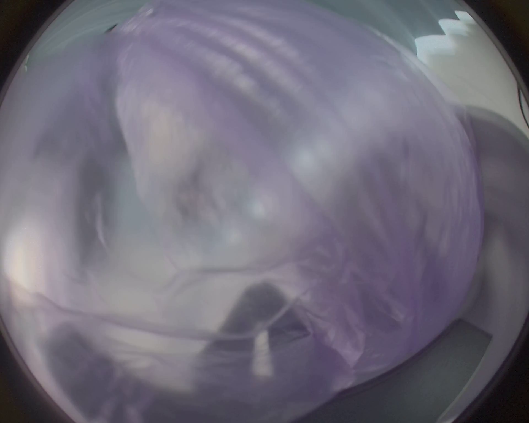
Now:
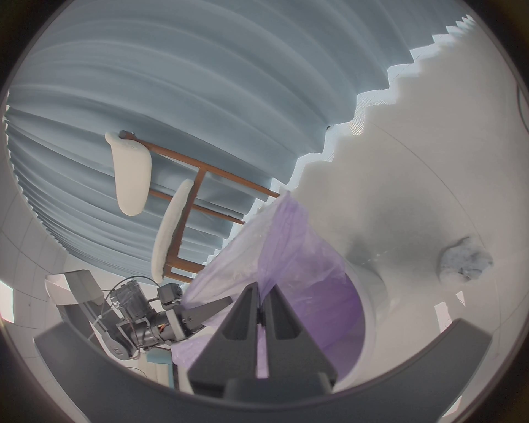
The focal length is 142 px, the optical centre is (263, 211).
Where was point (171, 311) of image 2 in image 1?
moved
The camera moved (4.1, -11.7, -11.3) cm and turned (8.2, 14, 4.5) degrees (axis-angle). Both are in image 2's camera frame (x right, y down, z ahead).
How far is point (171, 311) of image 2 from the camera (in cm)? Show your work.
Same point in image 1: it moved, so can't triangulate
Estimated depth ≈ 16.0 cm
